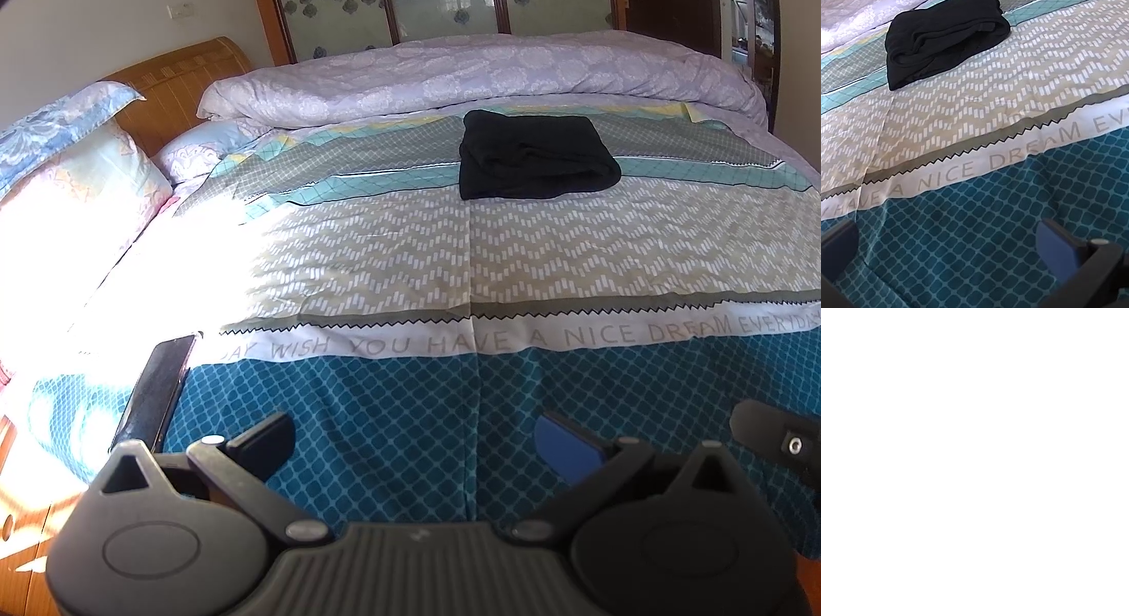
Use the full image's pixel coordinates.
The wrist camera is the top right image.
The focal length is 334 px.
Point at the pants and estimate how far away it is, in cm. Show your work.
Location: (945, 37)
Endpoints: (885, 56), (1003, 12)
Size in the image = √((1003 − 885)² + (56 − 12)²) = 126 px
Actual size ≈ 19.3 cm
Depth = focal length × actual size ÷ size in the image = 334 × 19.3 ÷ 126 = 51.2 cm
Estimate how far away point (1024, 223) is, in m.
0.234
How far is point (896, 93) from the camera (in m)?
0.525
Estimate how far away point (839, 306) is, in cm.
6.1
